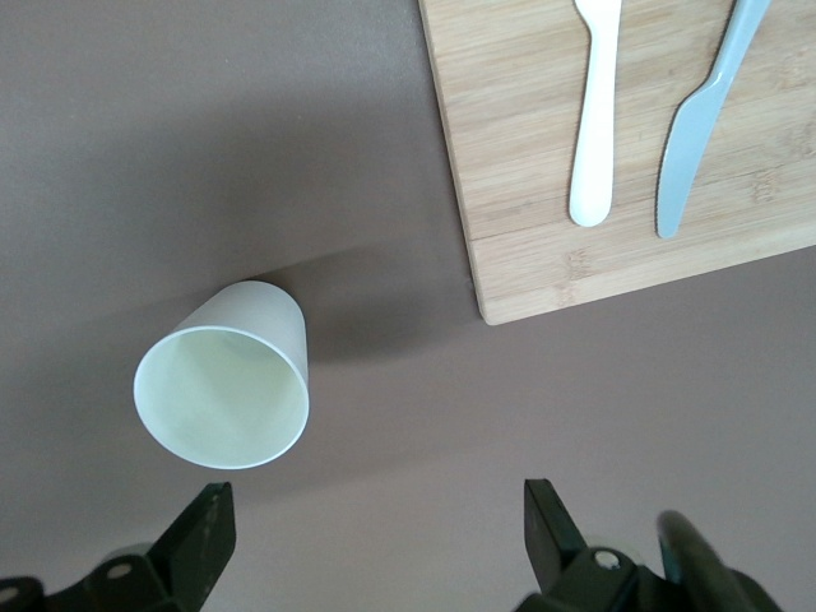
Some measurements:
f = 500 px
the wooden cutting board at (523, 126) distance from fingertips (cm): 19
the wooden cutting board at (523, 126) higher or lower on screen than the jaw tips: higher
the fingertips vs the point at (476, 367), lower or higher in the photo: lower
